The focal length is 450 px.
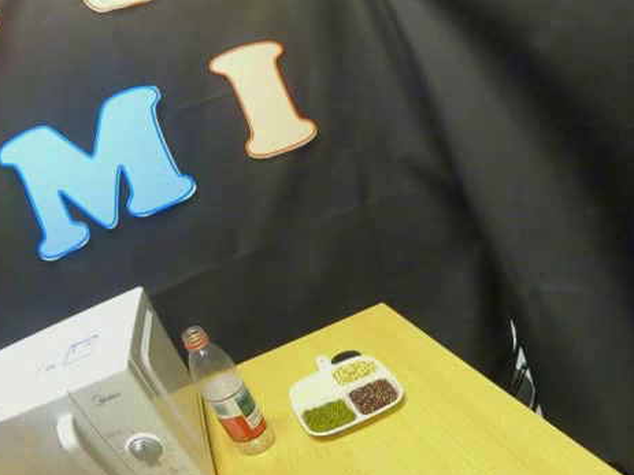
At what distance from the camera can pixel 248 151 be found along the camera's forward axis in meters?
0.867

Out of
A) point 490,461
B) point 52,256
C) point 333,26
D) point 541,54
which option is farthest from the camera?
point 333,26

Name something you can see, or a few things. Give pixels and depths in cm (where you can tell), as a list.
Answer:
- microwave (66, 415): 38.4 cm
- clear bottle (230, 394)

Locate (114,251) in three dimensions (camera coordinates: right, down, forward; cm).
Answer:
(-39.6, 1.6, 79.4)

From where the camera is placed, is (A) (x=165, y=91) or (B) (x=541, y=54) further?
(A) (x=165, y=91)

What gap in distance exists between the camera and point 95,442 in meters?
0.397

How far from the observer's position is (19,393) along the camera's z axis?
15.75 inches

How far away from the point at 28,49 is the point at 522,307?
3.960 feet

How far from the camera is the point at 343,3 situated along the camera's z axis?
92.4 cm

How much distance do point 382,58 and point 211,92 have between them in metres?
0.388

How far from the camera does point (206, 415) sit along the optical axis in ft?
2.138

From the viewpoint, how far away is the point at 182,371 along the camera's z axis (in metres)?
0.657

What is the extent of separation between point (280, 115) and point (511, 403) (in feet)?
2.416

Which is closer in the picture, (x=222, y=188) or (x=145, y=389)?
(x=145, y=389)

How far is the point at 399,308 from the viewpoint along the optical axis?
3.158 feet

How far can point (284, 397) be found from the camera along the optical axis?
0.646 metres

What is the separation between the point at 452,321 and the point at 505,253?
29.5cm

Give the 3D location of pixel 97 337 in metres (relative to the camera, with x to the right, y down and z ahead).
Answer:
(-0.287, 0.135, 0.504)
